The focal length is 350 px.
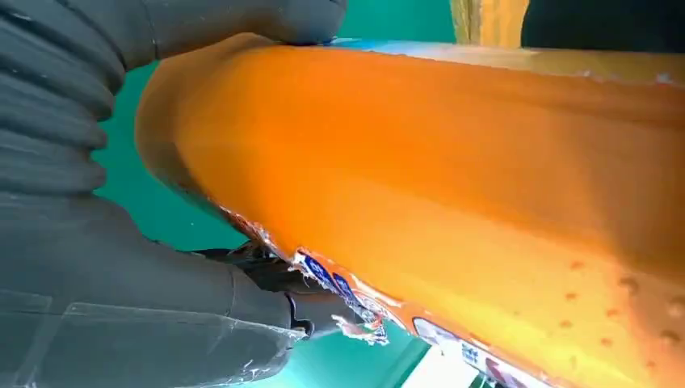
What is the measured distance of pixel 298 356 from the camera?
0.430 metres

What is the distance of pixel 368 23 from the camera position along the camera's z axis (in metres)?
0.278

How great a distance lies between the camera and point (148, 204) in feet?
0.767

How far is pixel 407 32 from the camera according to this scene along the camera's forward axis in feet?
1.005

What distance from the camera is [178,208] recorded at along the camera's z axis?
248mm
